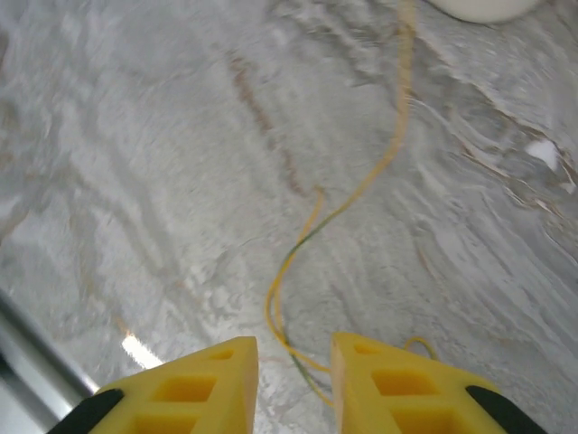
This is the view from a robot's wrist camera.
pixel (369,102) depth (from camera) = 0.245 meters.
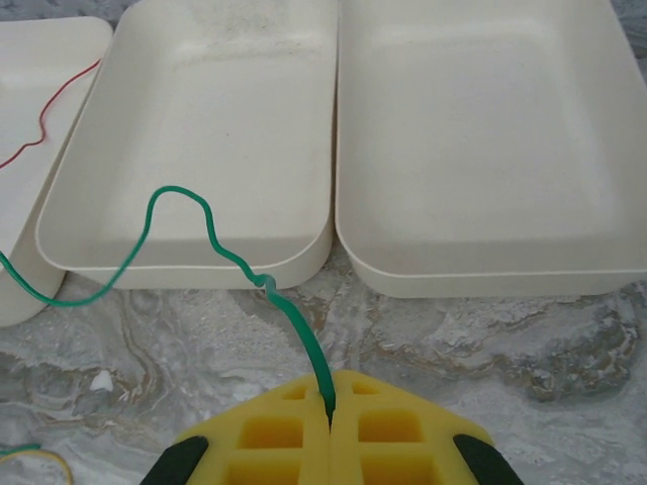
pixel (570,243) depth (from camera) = 0.346 meters.
